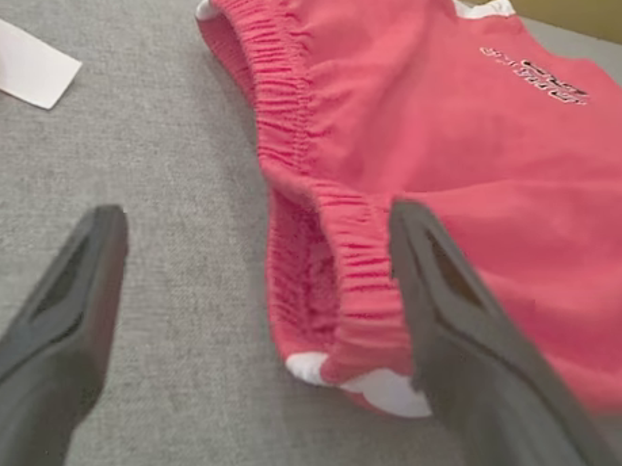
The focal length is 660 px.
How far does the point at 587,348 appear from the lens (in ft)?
0.683

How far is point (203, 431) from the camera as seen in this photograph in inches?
6.52

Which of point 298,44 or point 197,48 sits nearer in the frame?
point 298,44

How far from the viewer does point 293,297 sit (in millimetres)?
184

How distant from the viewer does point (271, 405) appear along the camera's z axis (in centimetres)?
17.8

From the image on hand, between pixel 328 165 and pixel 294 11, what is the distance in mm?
67

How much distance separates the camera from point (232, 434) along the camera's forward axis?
0.168 metres

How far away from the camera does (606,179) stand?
292mm

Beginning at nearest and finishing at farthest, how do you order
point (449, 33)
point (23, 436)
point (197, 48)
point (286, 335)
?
point (23, 436), point (286, 335), point (197, 48), point (449, 33)

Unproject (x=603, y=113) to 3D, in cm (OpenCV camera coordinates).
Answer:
(15.3, -6.4, 35.6)

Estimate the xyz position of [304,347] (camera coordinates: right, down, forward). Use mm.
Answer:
(-2, 29, 175)

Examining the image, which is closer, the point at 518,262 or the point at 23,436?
the point at 23,436

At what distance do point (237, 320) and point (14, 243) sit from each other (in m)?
0.065

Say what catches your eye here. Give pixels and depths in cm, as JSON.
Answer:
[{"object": "shorts", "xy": [511, 191], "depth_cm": 23.3}]

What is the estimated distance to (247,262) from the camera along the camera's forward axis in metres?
0.204

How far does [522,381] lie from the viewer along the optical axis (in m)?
0.077

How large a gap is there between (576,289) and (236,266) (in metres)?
0.107
